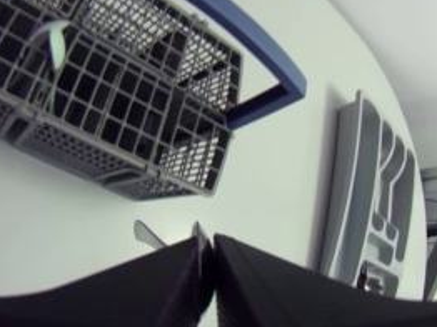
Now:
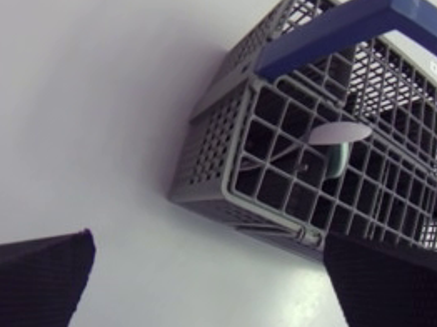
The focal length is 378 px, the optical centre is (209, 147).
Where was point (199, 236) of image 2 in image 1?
out of view
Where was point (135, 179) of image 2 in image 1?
out of view
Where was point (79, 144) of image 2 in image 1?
out of view
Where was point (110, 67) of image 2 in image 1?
out of view
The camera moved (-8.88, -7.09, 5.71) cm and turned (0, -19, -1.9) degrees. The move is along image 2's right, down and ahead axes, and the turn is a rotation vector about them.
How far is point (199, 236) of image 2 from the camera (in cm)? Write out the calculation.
Match in image 1: out of view, so can't triangulate
Estimated depth: about 29.1 cm
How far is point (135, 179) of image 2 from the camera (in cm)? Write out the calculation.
Match in image 1: out of view, so can't triangulate
Estimated depth: about 28.1 cm
